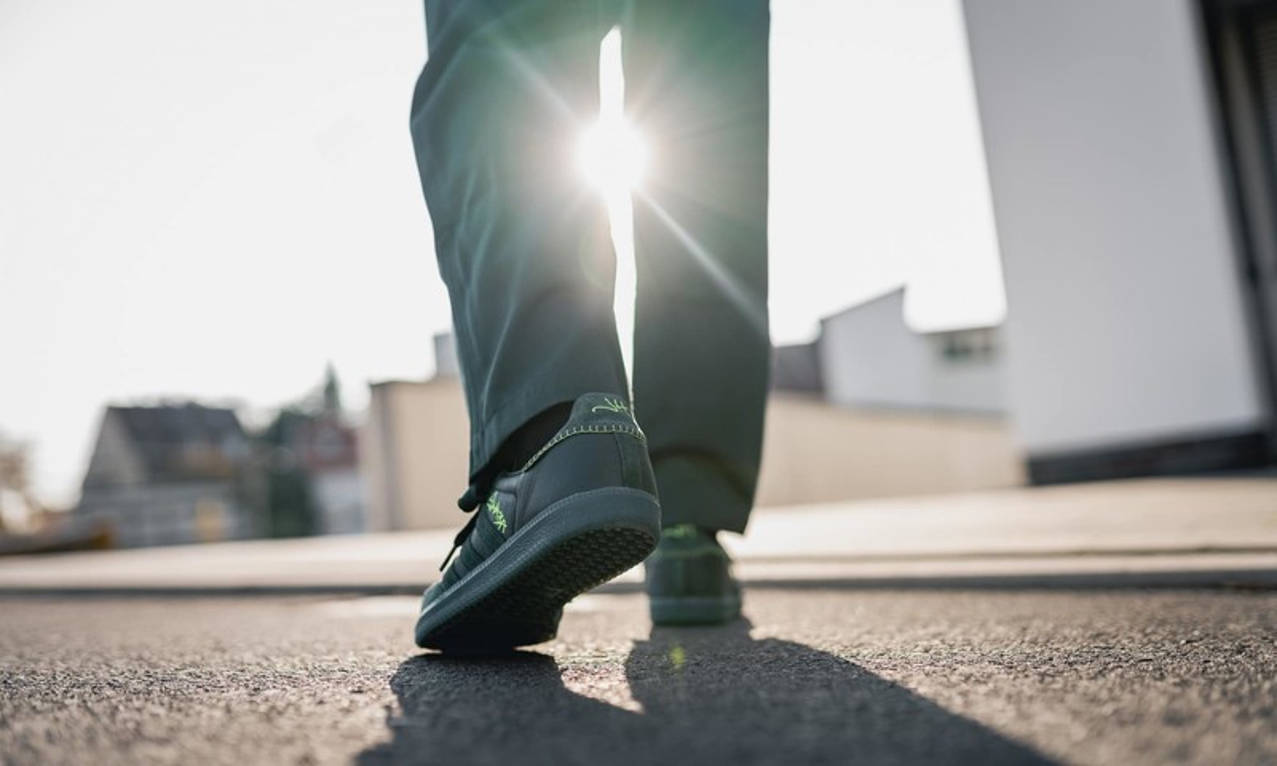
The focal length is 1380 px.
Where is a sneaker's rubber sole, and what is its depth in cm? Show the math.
Location: (543, 573)
Edges: (422, 647), (655, 500)
Size in pixels = √((655 − 422)² + (647 − 500)²) = 275 px
True size ≈ 17.9 cm
Depth = focal length × true size / size in pixels = 1380 × 17.9 / 275 = 89.8 cm
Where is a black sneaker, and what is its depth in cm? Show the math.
Location: (548, 535)
Edges: (442, 650), (640, 433)
Size in pixels = √((640 − 442)² + (650 − 433)²) = 294 px
True size ≈ 19.1 cm
Depth = focal length × true size / size in pixels = 1380 × 19.1 / 294 = 89.7 cm
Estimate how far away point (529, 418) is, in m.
0.913
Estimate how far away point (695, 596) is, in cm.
116.1
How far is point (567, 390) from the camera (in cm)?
91.2
